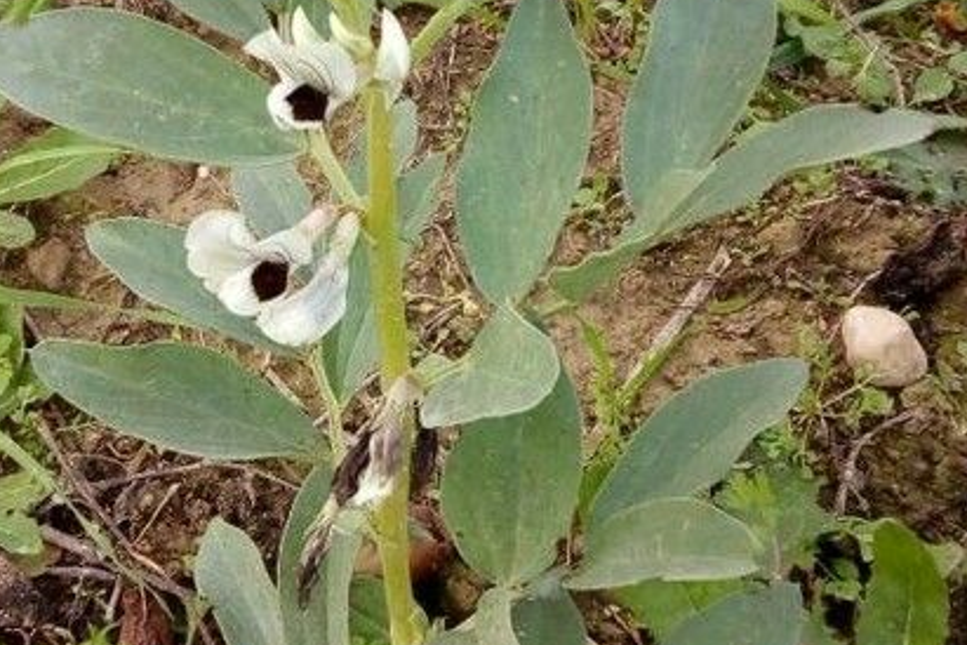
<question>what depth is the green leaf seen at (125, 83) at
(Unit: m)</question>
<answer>0.497m</answer>
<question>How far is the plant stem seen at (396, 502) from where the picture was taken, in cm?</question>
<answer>54.5cm</answer>
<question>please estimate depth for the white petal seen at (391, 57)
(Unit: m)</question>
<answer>0.470m</answer>
